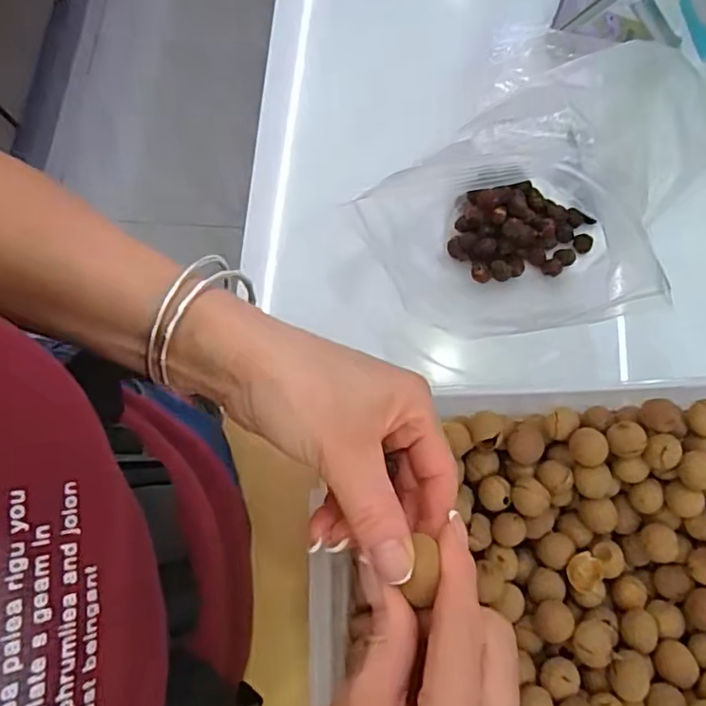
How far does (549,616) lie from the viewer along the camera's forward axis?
38.1 cm

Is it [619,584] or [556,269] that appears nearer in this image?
[619,584]

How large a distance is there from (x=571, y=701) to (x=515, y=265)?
293mm

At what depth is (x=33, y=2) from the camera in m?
1.465

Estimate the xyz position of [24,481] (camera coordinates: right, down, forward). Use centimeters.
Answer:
(-9.1, 3.5, 18.2)

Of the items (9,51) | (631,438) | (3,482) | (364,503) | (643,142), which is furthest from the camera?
(9,51)

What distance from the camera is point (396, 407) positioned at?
25.8 cm

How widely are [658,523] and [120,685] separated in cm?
33.2

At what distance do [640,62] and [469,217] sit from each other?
0.555ft

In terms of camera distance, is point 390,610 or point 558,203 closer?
point 390,610

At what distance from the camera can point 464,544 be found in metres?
0.247

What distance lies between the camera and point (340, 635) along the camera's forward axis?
0.973 ft

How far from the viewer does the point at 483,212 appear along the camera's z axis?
1.479ft

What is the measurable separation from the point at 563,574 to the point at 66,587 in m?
0.317

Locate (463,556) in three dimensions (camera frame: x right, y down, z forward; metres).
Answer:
(0.045, 0.080, 0.244)

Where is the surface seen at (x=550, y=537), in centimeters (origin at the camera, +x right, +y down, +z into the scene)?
(13.5, 12.3, 40.5)

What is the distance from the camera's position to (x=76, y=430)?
8.17 inches

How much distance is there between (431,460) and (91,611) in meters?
0.134

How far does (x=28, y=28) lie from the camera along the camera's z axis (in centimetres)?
149.8

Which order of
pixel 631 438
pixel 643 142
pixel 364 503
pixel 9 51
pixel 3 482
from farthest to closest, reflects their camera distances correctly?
pixel 9 51, pixel 643 142, pixel 631 438, pixel 364 503, pixel 3 482

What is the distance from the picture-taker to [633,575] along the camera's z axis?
1.344 feet

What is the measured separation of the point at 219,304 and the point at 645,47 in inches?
14.52

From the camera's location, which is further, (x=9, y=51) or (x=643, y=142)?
(x=9, y=51)
